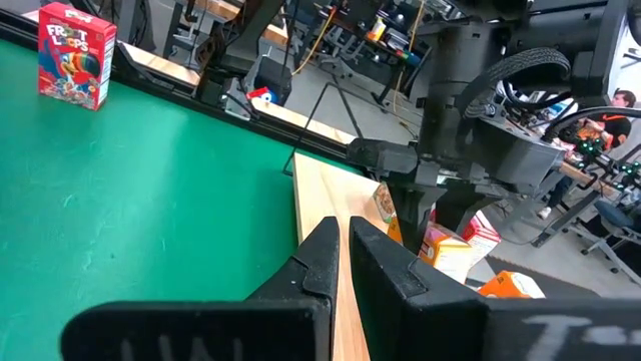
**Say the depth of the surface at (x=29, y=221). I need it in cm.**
Roughly 30.7 cm.

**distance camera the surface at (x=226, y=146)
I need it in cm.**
Roughly 56.7 cm.

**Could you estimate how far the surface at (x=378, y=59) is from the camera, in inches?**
Roughly 179.2 in.

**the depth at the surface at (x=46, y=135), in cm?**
Roughly 40.0 cm.

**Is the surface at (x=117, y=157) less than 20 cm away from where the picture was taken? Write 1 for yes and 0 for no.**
0

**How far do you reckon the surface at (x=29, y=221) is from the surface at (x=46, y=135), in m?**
Roughly 0.145 m.

